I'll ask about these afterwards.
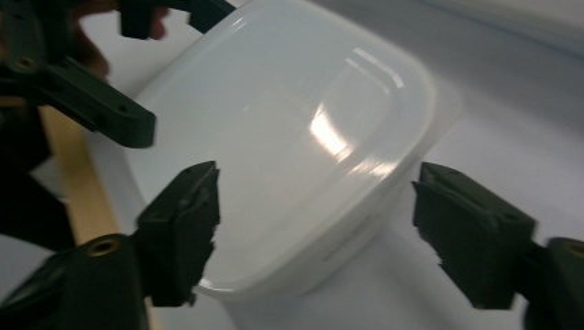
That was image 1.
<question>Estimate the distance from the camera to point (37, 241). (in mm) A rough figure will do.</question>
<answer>Roughly 397 mm</answer>
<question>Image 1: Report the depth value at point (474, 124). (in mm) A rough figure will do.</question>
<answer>Roughly 157 mm</answer>
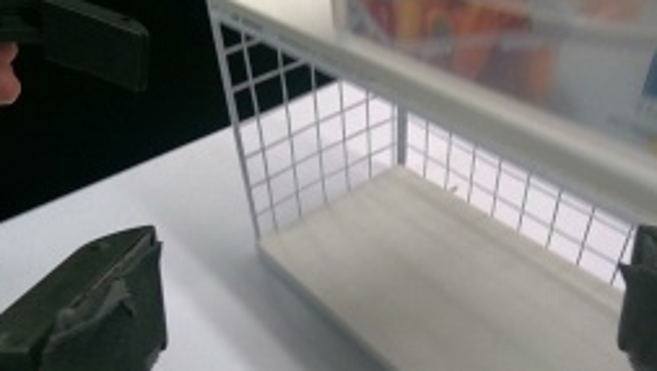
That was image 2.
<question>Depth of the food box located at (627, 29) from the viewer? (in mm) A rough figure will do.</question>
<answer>Roughly 148 mm</answer>
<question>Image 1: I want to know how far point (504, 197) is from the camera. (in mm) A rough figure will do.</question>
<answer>Roughly 137 mm</answer>
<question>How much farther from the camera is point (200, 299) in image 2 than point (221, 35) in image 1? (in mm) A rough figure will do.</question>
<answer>240 mm</answer>
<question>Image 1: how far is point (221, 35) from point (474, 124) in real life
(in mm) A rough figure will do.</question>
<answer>Roughly 148 mm</answer>
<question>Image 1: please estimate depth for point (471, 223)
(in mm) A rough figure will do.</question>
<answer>Roughly 70 mm</answer>
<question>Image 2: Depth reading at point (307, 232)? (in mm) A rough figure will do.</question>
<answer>Roughly 443 mm</answer>
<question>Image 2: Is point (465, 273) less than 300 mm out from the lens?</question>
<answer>Nope</answer>
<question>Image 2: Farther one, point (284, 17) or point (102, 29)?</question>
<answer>Point (284, 17)</answer>
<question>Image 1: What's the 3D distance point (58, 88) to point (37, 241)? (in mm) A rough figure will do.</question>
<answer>Roughly 398 mm</answer>
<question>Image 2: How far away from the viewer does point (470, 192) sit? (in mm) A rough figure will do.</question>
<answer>Roughly 475 mm</answer>
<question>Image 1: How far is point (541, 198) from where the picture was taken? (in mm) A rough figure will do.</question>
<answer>Roughly 132 mm</answer>
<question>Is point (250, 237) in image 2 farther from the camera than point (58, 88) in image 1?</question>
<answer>Yep</answer>
